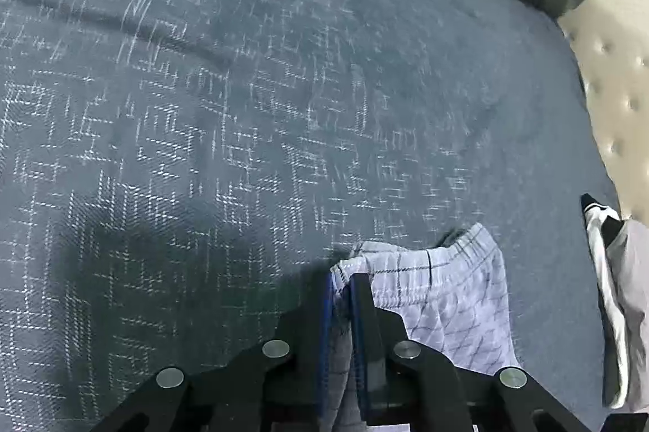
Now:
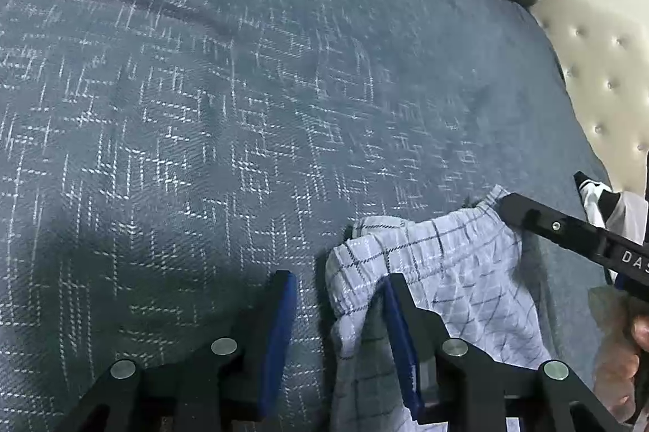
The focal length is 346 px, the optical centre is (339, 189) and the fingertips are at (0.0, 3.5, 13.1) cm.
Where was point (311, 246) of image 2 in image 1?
[284, 274]
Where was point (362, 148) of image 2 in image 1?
[346, 180]
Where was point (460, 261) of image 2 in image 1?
[441, 296]
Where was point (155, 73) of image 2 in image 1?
[151, 111]
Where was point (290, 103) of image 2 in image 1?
[278, 136]
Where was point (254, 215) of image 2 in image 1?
[233, 245]
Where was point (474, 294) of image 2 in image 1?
[449, 325]
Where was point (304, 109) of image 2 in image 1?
[291, 142]
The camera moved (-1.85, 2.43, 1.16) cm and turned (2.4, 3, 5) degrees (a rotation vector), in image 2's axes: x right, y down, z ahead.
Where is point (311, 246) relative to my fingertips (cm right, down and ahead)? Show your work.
In image 1: (284, 274)
Lens distortion: small
Corrected for the turn = (284, 274) rotated by (-2.4, -3, -5) degrees = (273, 296)
Parallax in y = 296 - 246 = 50 px
Pixels from centre = 296 - 189 = 107 px
Depth = (focal length * move down - pixels from centre * move ahead) / parallax = (346 * 2.43 - 107 * 1.16) / 50 = (840.78 - 124.12) / 50 = 716.66 / 50 = 14.3 cm
Right of the camera = (x - centre x) * depth / focal length = (311 - 339) * 14.3 / 346 = -1.2 cm
Down from the camera = (y - centre y) * depth / focal length = (246 - 189) * 14.3 / 346 = 2.4 cm
From the fingertips = (right, down, depth) - fingertips = (-1.2, 2.4, 14.3) - (0.0, 3.5, 13.1) = (-1.2, -1.1, 1.2) cm
Between the fingers? maybe
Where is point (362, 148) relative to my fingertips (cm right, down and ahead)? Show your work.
In image 1: (346, 180)
Lens distortion: small
Corrected for the turn = (346, 180) rotated by (-2.4, -3, -5) degrees = (328, 195)
Parallax in y = 195 - 148 = 47 px
Pixels from centre = 195 - 189 = 6 px
Depth = (focal length * move down - pixels from centre * move ahead) / parallax = (346 * 2.43 - 6 * 1.16) / 47 = (840.78 - 6.96) / 47 = 833.82 / 47 = 17.7 cm
Right of the camera = (x - centre x) * depth / focal length = (362 - 339) * 17.7 / 346 = 1.2 cm
Down from the camera = (y - centre y) * depth / focal length = (148 - 189) * 17.7 / 346 = -2.1 cm
From the fingertips = (right, down, depth) - fingertips = (1.2, -2.1, 17.7) - (0.0, 3.5, 13.1) = (1.2, -5.6, 4.6) cm
Between the fingers? no
